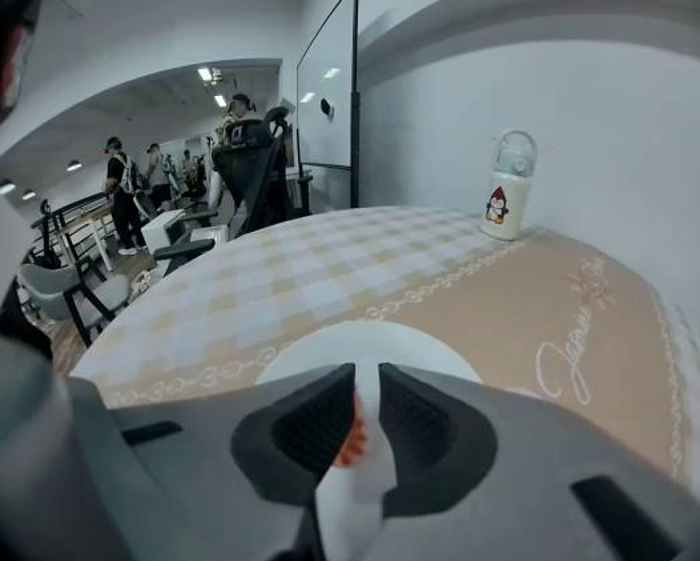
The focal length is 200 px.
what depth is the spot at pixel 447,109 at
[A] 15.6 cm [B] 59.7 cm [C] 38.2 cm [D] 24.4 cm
B
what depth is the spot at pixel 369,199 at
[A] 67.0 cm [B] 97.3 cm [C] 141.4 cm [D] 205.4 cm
C
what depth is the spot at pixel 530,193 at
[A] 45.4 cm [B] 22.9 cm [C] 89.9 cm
A
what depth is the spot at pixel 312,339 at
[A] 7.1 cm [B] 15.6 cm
B
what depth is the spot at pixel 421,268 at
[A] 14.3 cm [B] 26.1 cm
B
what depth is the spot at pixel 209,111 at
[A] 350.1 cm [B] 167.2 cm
A
